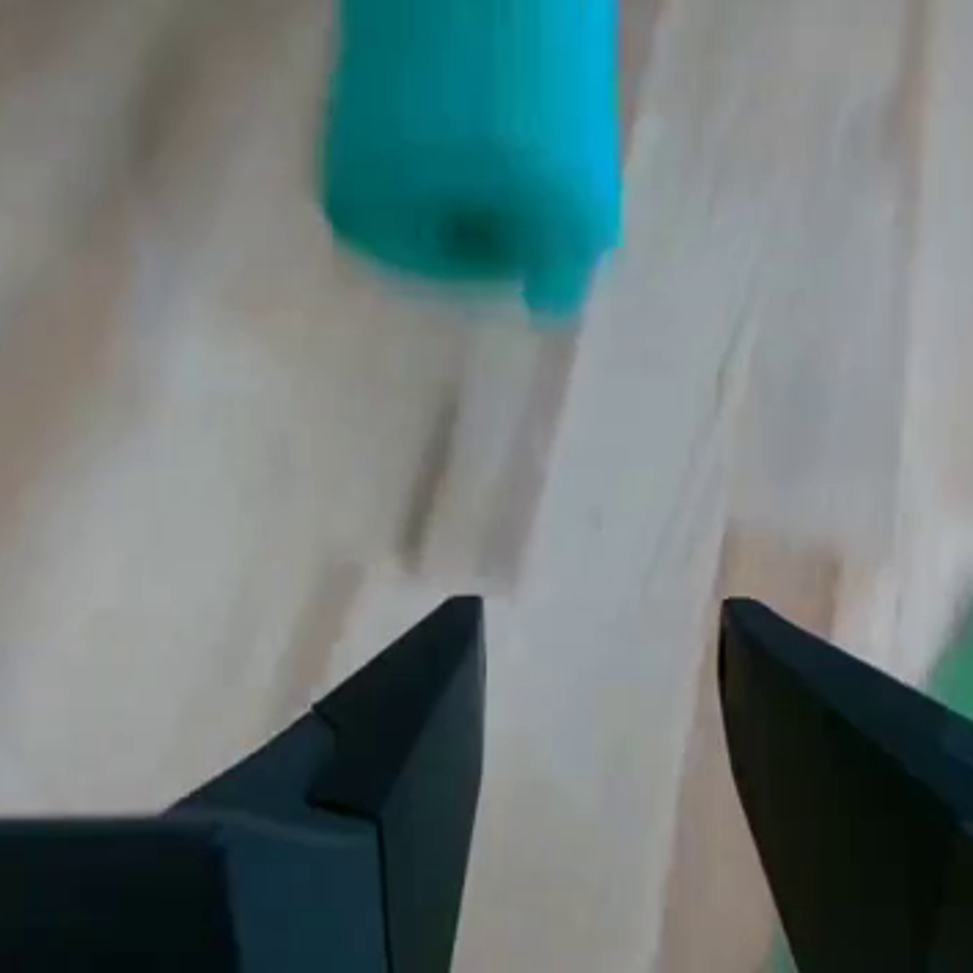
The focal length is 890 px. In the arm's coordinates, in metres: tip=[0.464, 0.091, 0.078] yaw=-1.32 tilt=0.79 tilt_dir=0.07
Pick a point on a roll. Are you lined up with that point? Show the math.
Roll: pixel (468, 116)
Spot straight below the gripper: (504, 730)
Error right in the image ≈ -0.020 m
Error up in the image ≈ 0.073 m
Image right, in the arm's axes = (cos(yaw), sin(yaw)) = (cos(-1.32), sin(-1.32)) = (0.248, -0.969)
Image up, in the arm's axes = (-sin(yaw), cos(yaw)) = (0.969, 0.248)
Move = error right × image right + error up × image up = -0.020 × (0.248, -0.969) + 0.073 × (0.969, 0.248) = (0.066, 0.037) m
New position = tip + move = (0.464, 0.091) + (0.066, 0.037) = (0.530, 0.128) m
Distance to move = √(0.066² + 0.037²) = 0.076 m
Lined up (within 0.02 m)? 0.076 ≥ 0.02, so no
